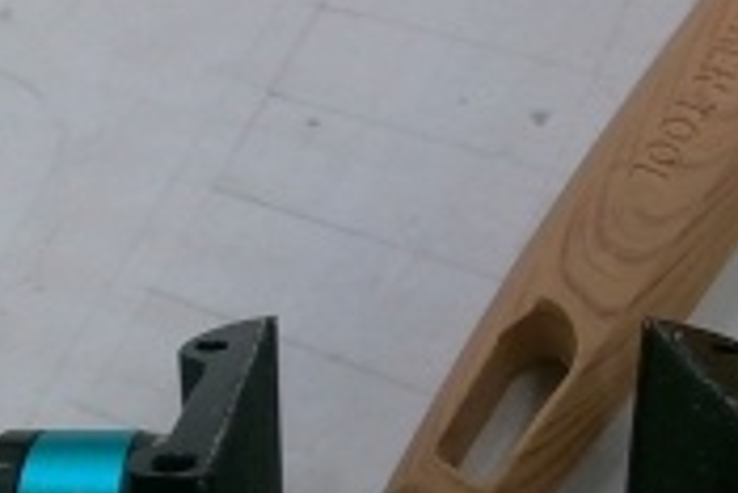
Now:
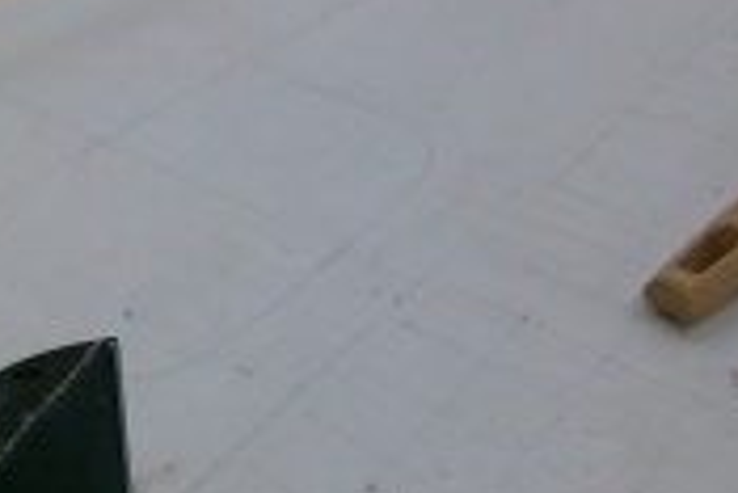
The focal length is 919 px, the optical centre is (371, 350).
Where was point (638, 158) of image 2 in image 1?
[385, 60]
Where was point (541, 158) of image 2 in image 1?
[198, 110]
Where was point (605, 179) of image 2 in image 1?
[320, 138]
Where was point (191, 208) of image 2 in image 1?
out of view
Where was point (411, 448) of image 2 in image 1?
out of view
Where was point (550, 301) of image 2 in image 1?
out of view
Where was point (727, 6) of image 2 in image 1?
out of view
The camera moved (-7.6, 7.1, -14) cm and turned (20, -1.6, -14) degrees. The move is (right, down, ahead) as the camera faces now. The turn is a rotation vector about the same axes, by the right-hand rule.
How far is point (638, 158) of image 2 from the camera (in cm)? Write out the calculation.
In image 1: (385, 60)
Lens distortion: small
Without the rotation = (385, 60) rotated by (-20, 1.6, 14) degrees = (438, 401)
Shift in y = 401 - 158 = 243 px
Pixels from centre = 401 - 350 = 51 px
Depth = (focal length * move down - pixels from centre * move ahead) / shift = (919 * 7.1 - 51 * (-14)) / 243 = (6524.9 - (-714)) / 243 = 7238.9 / 243 = 29.8 cm
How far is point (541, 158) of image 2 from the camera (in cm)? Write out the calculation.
In image 1: (198, 110)
Lens distortion: small
Without the rotation = (198, 110) rotated by (-20, 1.6, 14) degrees = (252, 403)
Shift in x = 252 - 541 = -289 px
Pixels from centre = 252 - 371 = -119 px
Depth = (focal length * move right - pixels from centre * move ahead) / shift = (919 * (-7.6) - (-119) * (-14)) / (-289) = (-6984.4 - 1666) / (-289) = -8650.4 / (-289) = 29.9 cm
